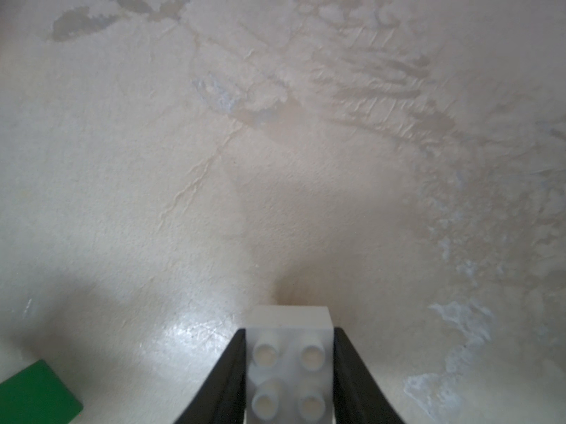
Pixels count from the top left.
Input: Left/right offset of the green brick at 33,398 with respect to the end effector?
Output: Left by 4.6 in
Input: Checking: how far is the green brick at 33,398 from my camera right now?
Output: 4.3 in
